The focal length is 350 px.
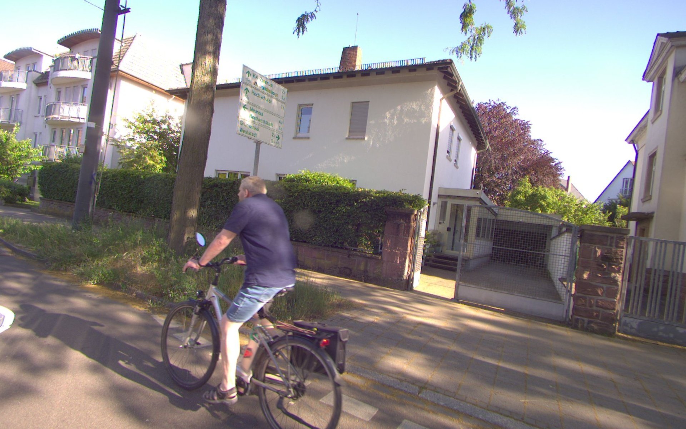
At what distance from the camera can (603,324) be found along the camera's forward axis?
6114 mm

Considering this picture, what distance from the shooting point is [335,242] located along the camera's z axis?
8.75 m

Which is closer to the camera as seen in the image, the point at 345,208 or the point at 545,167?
the point at 345,208

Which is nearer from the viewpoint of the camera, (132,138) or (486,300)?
(486,300)

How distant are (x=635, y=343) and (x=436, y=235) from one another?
9057mm

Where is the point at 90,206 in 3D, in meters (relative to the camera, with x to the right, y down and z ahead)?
(-6.29, -0.43, 8.73)

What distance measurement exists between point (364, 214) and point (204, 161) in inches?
144

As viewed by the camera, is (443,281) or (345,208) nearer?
(345,208)

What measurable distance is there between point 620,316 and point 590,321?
51cm

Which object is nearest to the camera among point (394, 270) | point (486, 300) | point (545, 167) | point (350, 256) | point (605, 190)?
point (486, 300)

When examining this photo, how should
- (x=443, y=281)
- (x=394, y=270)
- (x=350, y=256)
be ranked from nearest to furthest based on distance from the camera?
(x=394, y=270), (x=350, y=256), (x=443, y=281)

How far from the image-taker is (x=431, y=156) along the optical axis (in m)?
13.2

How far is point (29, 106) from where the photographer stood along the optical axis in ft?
89.2

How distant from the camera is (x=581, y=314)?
20.6ft

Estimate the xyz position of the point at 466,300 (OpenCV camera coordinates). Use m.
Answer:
(2.55, 1.55, 7.39)

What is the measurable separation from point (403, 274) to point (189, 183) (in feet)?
15.5

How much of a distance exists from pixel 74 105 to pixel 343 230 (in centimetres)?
2497

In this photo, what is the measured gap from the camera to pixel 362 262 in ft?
27.4

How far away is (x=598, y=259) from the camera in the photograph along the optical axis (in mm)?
6223

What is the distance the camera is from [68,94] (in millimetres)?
24226

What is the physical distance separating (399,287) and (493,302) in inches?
77.2

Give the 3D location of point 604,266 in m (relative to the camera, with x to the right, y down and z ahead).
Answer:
(4.54, 0.71, 6.17)

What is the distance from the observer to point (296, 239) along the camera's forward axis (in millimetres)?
2431
